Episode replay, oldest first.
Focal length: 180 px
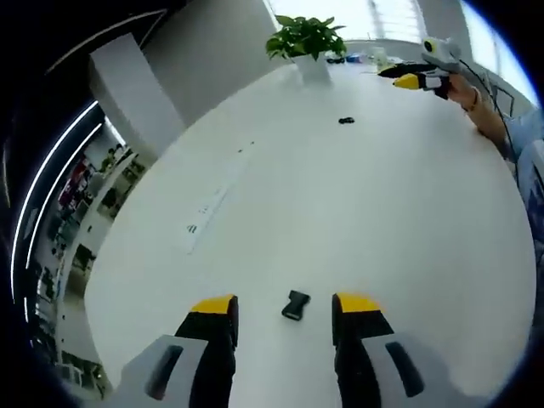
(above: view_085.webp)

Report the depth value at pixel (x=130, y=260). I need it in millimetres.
Around 299 millimetres
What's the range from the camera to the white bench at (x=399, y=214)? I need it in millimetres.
Around 177 millimetres
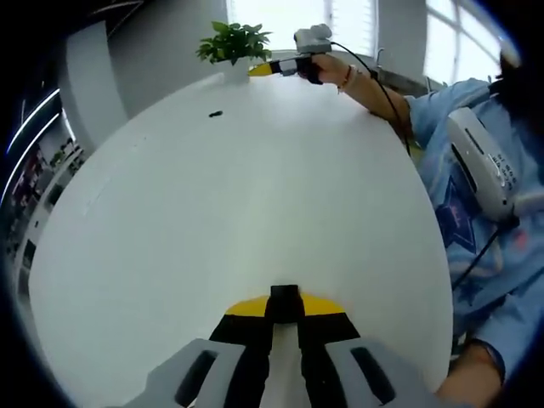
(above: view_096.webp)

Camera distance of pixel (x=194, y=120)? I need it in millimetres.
Around 361 millimetres
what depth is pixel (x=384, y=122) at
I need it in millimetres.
Around 306 millimetres
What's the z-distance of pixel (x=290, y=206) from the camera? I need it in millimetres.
Around 177 millimetres
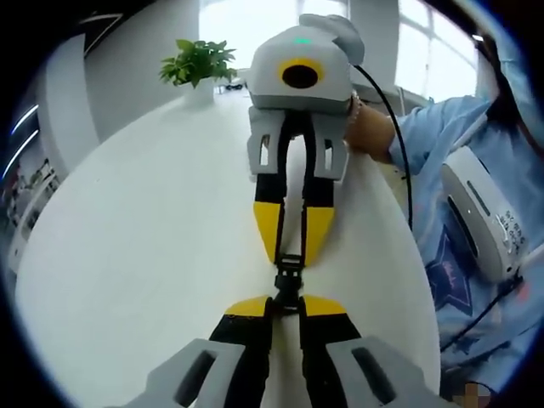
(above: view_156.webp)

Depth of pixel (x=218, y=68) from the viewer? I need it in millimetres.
Around 547 millimetres
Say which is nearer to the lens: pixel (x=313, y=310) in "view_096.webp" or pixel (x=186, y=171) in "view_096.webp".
Pixel (x=313, y=310) in "view_096.webp"
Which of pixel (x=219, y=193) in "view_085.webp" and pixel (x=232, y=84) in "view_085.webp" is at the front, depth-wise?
Pixel (x=219, y=193) in "view_085.webp"
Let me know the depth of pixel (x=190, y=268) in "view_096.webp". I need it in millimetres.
Around 141 millimetres
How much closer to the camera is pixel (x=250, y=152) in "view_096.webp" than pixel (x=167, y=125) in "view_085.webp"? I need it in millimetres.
1803 millimetres
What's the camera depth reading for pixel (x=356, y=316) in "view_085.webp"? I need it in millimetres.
Around 76 millimetres
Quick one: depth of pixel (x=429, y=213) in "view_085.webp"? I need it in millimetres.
Around 162 millimetres
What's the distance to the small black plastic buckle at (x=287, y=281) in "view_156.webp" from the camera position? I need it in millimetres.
Around 129 millimetres
